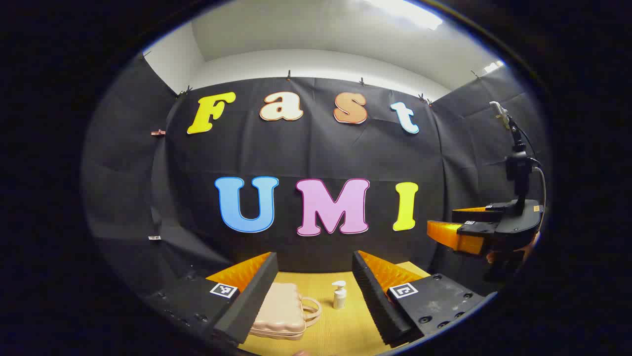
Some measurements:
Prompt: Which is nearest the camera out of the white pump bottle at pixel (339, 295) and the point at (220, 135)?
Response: The white pump bottle at pixel (339, 295).

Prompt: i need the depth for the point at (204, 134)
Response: 70.7 cm.

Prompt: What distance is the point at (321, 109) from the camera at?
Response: 81.6 cm.

